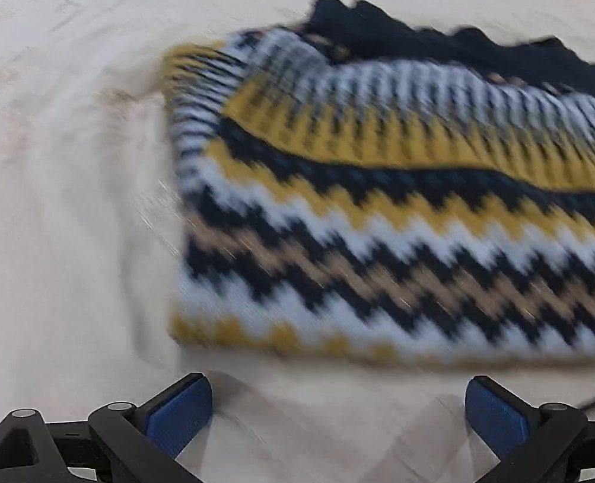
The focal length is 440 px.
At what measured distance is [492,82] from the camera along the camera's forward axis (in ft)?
0.719

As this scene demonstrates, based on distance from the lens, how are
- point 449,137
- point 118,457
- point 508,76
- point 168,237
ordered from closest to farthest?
1. point 118,457
2. point 168,237
3. point 449,137
4. point 508,76

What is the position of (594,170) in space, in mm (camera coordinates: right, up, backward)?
(145, 39, -181)

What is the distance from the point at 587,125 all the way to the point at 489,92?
2.36 inches

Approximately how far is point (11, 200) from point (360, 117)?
5.97 inches

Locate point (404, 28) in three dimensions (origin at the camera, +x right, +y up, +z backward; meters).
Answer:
(0.065, 0.138, -0.255)

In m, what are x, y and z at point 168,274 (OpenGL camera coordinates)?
(-0.039, -0.009, -0.131)

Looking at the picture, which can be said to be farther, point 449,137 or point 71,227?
point 449,137

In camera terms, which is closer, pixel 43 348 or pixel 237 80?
pixel 43 348

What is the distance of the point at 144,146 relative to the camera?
174 millimetres

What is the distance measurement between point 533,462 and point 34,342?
0.428 ft

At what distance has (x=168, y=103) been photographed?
19.3cm

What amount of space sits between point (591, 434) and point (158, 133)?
0.185 meters

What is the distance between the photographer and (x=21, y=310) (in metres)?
0.118

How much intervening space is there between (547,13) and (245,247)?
448 millimetres

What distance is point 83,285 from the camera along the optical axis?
0.416 ft

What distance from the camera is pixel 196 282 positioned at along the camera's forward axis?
0.416 ft

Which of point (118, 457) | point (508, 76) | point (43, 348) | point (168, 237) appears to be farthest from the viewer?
point (508, 76)

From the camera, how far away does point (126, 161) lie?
0.550ft

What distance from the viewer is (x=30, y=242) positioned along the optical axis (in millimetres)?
137

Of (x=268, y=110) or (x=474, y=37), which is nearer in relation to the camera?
(x=268, y=110)

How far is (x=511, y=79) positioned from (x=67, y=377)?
0.850 feet

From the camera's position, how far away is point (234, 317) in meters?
0.123
